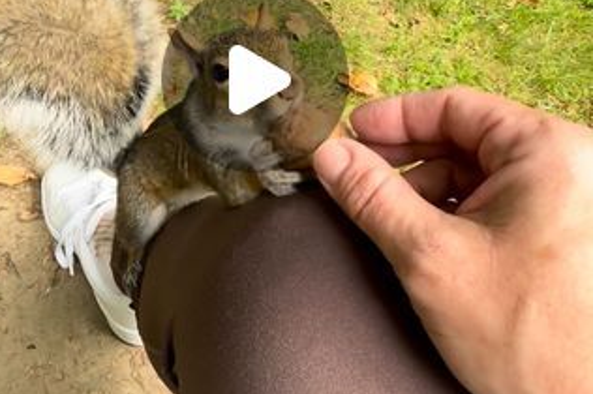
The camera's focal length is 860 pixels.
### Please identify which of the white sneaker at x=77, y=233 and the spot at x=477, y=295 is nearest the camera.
the spot at x=477, y=295

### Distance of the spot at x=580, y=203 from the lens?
41.8 cm

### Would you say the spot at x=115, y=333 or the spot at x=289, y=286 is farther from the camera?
the spot at x=115, y=333

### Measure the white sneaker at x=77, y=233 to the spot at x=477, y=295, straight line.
49.8 cm

